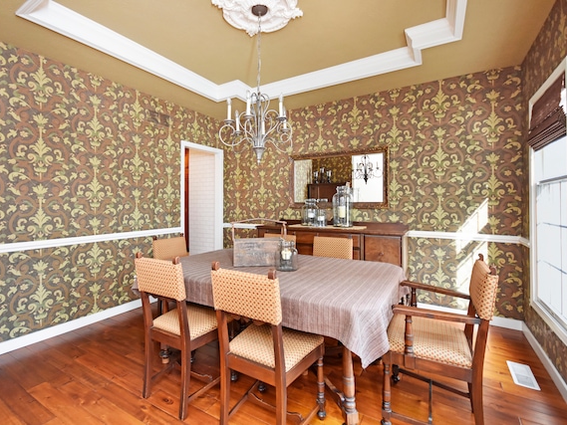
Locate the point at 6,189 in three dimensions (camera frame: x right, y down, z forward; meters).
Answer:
(-2.49, -0.21, 2.49)

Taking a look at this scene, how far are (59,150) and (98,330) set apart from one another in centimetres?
189

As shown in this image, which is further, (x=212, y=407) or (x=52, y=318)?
(x=52, y=318)

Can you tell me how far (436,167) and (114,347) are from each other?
3.86 metres

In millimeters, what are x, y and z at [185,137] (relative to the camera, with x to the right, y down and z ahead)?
(-1459, -1112, 4244)

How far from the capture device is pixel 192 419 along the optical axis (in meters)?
1.72

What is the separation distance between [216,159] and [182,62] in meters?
1.94

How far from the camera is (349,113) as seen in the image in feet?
12.8

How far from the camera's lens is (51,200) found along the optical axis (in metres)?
2.79

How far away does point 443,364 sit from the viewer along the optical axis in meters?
1.56

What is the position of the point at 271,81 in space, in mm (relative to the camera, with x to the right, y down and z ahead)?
(-158, -1675, 3676)

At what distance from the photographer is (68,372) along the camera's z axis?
7.14ft

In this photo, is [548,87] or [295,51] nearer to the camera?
[548,87]

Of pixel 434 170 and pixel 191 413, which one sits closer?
pixel 191 413

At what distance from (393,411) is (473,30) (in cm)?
297

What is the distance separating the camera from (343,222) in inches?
143

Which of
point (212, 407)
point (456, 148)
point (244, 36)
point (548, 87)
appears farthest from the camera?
point (456, 148)

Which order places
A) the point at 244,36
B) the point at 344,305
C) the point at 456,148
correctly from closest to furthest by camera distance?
the point at 344,305 < the point at 244,36 < the point at 456,148

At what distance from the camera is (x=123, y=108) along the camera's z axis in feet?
11.2

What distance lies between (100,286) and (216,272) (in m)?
2.44

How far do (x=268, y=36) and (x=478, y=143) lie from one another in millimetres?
2497

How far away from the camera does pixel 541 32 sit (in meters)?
2.41

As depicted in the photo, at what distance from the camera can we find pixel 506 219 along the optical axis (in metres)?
3.14
